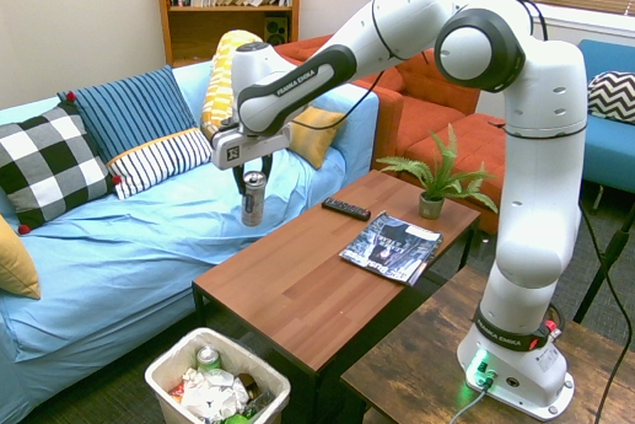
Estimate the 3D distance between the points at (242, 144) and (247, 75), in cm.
16.1
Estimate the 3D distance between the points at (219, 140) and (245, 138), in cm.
5.9
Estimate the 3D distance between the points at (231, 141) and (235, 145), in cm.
1.8
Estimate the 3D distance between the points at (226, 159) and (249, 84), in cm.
17.3
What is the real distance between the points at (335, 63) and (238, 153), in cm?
35.4
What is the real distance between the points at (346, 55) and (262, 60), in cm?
22.5
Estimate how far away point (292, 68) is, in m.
0.958
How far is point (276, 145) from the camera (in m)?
1.132
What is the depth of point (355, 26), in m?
0.783
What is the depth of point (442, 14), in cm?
71.4
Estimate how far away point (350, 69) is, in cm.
79.2
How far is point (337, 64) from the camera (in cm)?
79.0
